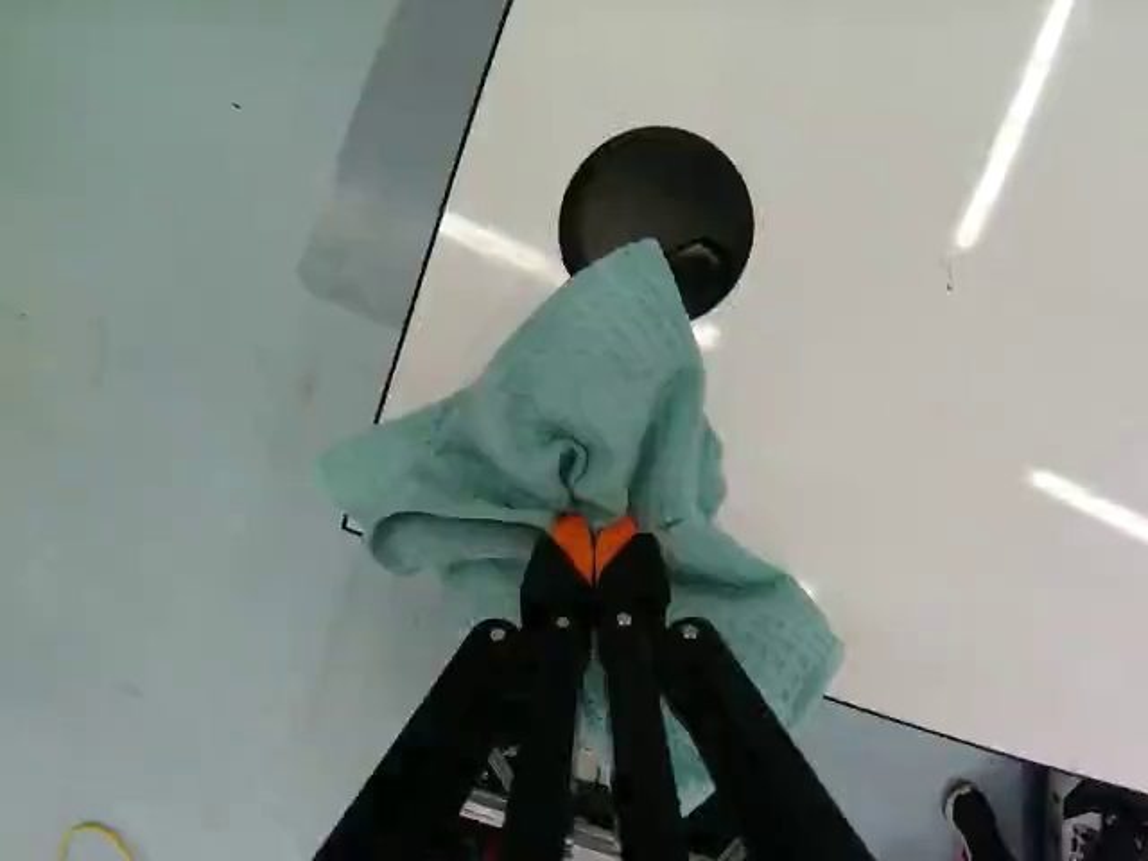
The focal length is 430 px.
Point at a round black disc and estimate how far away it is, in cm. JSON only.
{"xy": [628, 187], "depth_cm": 19.8}
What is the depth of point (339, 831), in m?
0.079
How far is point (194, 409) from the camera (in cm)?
98.5
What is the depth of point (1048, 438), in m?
0.209
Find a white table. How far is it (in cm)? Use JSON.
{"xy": [931, 469], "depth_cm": 21.2}
